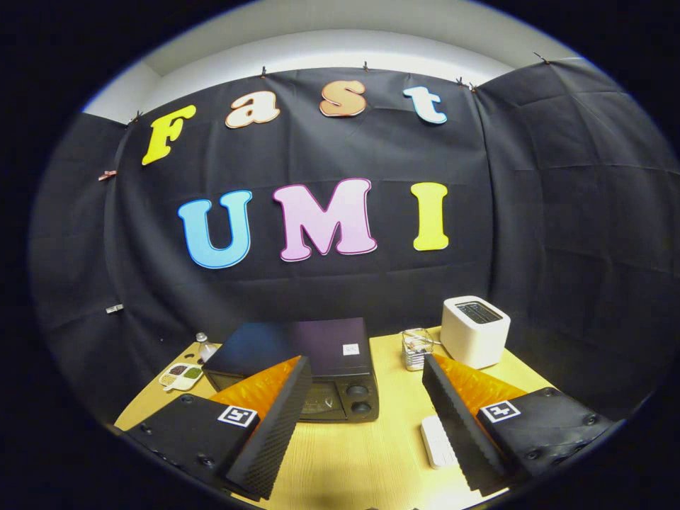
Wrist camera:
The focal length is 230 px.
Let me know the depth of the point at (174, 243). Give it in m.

It's 0.781 m away.

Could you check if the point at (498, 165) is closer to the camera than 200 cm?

yes

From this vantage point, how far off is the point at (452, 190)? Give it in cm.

It's about 88.2 cm away.

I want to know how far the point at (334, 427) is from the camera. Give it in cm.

I'd estimate 34.7 cm.

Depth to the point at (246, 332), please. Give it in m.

The camera is 0.496 m from the point at (246, 332).

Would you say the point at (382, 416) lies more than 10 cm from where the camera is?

yes

